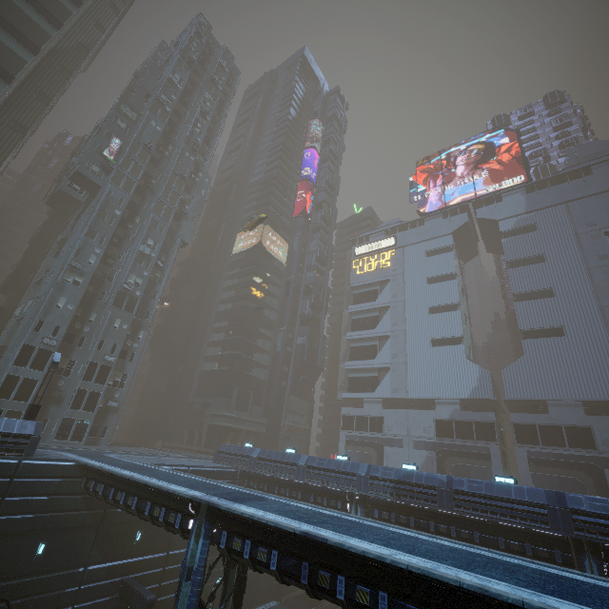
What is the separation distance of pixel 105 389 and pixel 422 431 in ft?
142

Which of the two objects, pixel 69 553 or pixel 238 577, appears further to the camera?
pixel 69 553

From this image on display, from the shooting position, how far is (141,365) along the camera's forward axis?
2739 inches

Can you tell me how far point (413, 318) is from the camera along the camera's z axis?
54750 mm

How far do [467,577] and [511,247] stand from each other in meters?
54.1

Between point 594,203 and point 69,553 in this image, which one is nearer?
point 69,553

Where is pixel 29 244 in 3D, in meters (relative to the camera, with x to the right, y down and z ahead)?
(-41.98, -9.24, 46.56)

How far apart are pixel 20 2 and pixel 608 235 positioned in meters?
82.3

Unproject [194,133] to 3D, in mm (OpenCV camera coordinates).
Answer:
(-18724, -29099, 51875)

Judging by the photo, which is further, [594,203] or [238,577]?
[594,203]

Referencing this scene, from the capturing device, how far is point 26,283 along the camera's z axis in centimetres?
4316

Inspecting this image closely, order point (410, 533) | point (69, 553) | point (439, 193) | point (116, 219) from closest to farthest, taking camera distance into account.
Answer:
point (410, 533) < point (69, 553) < point (116, 219) < point (439, 193)

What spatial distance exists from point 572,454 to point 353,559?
137 ft

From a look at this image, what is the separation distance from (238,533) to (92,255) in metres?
35.8

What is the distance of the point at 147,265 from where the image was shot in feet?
136

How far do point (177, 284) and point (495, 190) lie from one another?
6369cm

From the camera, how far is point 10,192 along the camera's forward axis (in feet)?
260

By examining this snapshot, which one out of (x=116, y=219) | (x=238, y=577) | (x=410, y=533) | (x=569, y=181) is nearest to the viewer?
(x=410, y=533)

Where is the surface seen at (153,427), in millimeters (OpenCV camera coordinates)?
(-25694, 20993, 51875)

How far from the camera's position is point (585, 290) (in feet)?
137

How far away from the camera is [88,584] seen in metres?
19.9

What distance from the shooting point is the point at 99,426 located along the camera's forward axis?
35.2 metres

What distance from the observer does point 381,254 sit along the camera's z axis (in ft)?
212
